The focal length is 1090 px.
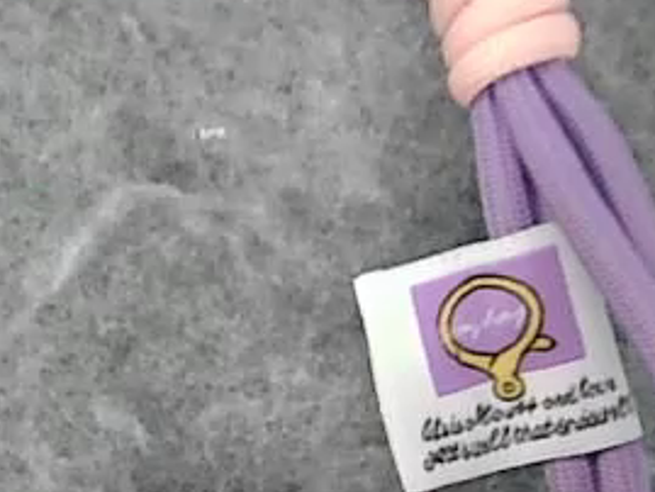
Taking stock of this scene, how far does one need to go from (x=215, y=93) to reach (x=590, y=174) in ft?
0.16

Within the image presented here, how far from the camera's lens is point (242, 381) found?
140 millimetres

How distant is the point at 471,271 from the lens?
0.14 meters

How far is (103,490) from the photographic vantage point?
13.4cm

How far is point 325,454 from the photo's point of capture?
0.458 ft

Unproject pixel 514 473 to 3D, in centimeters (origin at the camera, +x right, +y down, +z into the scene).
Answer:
(2.4, 2.9, 14.3)

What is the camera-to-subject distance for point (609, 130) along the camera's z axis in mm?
144

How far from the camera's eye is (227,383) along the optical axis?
140mm

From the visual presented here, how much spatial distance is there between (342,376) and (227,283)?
19 mm

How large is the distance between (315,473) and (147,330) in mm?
28

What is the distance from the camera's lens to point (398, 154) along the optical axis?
15.1 centimetres

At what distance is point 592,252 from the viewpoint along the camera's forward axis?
136 millimetres

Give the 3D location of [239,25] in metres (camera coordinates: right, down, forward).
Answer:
(-0.012, -0.029, 0.151)

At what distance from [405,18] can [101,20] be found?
0.04 metres

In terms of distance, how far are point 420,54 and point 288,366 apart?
46 millimetres

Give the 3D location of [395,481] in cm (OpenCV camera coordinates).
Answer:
(0.9, 3.0, 14.0)

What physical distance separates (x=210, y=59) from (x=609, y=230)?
0.182ft

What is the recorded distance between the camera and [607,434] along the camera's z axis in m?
0.14
